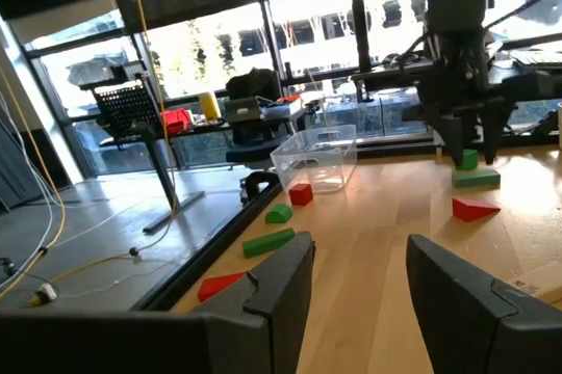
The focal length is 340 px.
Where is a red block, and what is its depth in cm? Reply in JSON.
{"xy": [468, 209], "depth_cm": 46.1}
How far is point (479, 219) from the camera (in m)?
0.457
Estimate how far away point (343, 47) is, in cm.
283.2
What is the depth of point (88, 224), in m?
3.335
